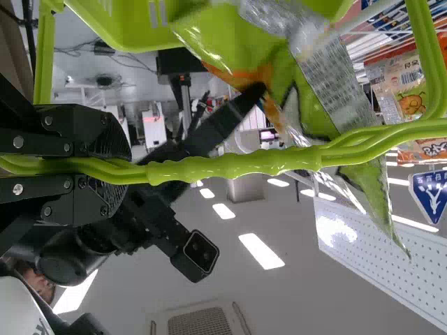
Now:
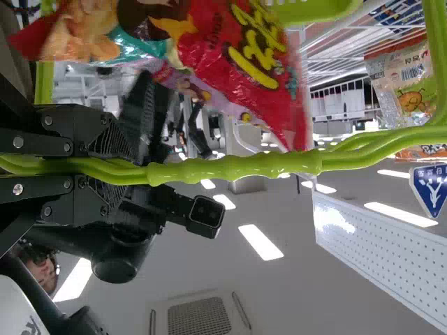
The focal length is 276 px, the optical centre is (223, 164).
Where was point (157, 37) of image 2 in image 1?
moved
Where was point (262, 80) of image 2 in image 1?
moved
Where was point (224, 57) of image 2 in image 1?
moved
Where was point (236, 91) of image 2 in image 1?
moved
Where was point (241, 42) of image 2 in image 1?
moved
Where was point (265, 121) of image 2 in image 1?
moved
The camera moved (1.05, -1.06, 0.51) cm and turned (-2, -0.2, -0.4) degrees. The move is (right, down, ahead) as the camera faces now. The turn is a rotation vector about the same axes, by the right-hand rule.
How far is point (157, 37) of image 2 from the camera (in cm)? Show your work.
Match in image 1: it moved, so can't triangulate
Depth ~ 16.8 cm
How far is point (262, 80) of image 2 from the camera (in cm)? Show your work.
Match in image 1: it moved, so can't triangulate
Depth ~ 19.0 cm
